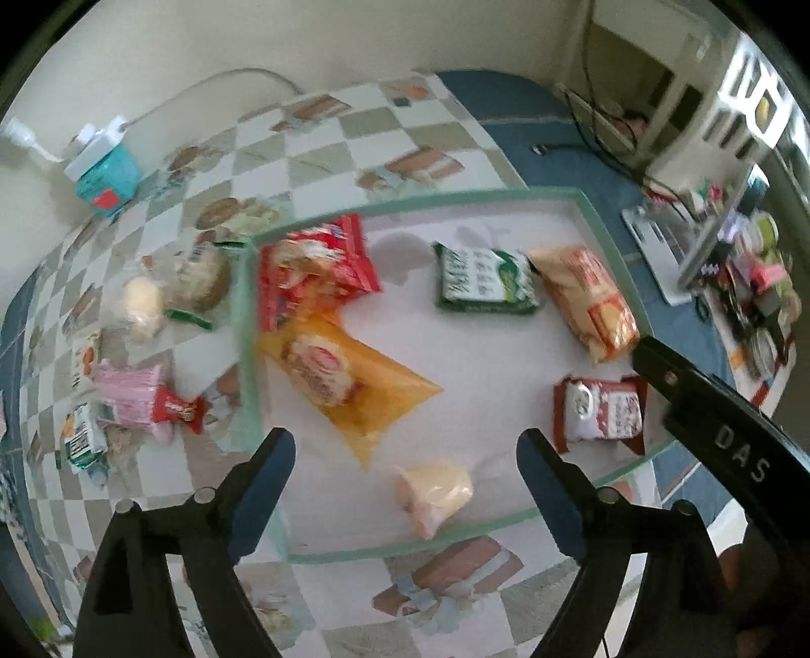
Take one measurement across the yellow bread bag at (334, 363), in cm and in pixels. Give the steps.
Real span ~ 8.2 cm
Edges: (289, 320), (395, 421)
Span in pixels = sqrt((395 - 289)**2 + (421 - 320)**2) = 146 px
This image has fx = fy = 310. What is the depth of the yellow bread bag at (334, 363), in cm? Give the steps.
Distance = focal length * real span / span in pixels = 310 * 8.2 / 146 = 17.4 cm
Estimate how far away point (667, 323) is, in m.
0.220
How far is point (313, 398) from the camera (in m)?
0.165
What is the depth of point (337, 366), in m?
0.159
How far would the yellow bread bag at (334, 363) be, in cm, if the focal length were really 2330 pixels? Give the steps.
Distance = focal length * real span / span in pixels = 2330 * 8.2 / 146 = 130.9 cm
